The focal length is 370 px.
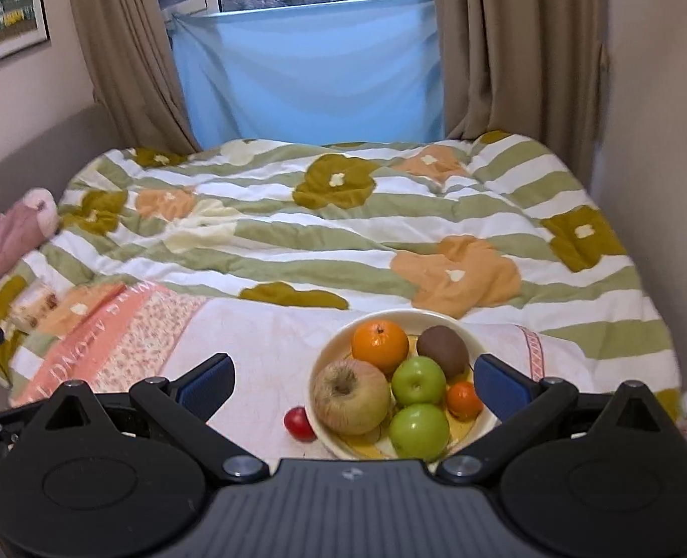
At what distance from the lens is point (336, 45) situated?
1.288 metres

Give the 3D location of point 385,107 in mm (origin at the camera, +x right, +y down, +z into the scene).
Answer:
(170, -705, 1424)

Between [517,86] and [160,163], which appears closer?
[517,86]

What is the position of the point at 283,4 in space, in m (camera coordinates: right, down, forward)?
(-0.250, -1.119, 1.214)

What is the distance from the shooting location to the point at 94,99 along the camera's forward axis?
4.448 feet

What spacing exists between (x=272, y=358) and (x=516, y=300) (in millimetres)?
509

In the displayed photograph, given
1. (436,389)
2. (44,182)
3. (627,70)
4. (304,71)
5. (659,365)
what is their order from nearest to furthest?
(436,389) < (659,365) < (627,70) < (44,182) < (304,71)

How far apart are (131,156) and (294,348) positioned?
53.25 inches

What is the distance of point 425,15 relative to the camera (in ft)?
3.766

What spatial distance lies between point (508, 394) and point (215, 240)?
0.959 metres

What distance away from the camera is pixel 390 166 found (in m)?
1.062

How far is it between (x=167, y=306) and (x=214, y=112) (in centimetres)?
133.7

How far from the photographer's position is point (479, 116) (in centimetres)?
112.4

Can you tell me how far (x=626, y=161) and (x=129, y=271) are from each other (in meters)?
1.603

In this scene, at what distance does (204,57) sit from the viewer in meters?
1.380

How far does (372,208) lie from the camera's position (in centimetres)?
93.9

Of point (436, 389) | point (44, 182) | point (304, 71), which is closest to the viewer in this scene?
point (436, 389)

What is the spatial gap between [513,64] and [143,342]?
4.098ft

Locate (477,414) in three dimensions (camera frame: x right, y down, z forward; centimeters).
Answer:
(13.4, 13.8, 34.4)

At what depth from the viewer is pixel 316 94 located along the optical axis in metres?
1.429

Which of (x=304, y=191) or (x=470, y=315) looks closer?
(x=470, y=315)

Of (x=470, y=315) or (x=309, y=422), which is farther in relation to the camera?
(x=470, y=315)

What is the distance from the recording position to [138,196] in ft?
3.662
